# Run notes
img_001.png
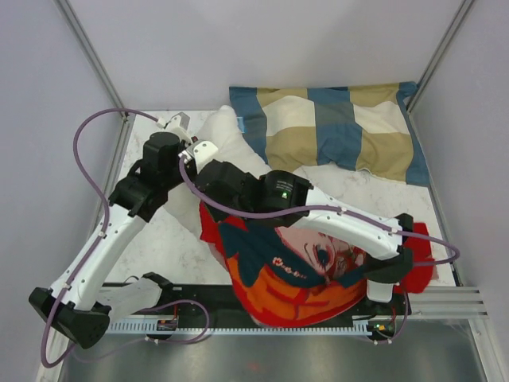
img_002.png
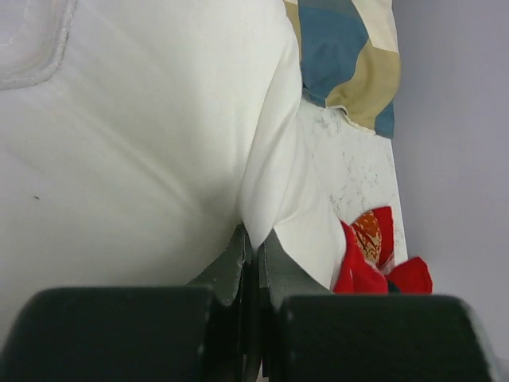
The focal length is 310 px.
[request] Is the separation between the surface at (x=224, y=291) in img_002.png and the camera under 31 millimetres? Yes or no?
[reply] No.
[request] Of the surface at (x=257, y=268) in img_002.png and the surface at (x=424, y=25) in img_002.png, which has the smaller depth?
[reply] surface at (x=257, y=268) in img_002.png
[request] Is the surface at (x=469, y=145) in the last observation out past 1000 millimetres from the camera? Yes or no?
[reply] No.
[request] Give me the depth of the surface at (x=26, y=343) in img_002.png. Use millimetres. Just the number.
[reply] 30
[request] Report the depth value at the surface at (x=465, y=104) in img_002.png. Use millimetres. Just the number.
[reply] 690
